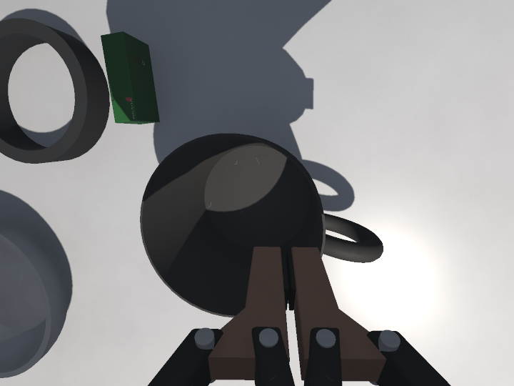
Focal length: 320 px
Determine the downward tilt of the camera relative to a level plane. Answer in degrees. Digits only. 76
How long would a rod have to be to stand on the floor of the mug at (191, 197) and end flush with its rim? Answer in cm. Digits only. 7.3
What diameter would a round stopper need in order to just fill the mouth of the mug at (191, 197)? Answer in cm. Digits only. 8.8
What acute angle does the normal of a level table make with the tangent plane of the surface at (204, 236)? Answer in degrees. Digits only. 8
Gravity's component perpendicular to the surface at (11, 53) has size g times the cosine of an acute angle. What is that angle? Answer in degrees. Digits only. 90
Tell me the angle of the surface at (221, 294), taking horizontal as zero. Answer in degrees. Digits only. 87
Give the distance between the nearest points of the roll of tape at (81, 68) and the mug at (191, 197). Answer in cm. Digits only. 8.1
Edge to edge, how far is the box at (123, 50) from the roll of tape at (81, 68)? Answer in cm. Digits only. 2.1
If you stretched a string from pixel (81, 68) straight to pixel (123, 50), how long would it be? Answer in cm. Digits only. 3.7
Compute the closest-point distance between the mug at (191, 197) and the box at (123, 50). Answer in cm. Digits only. 4.5
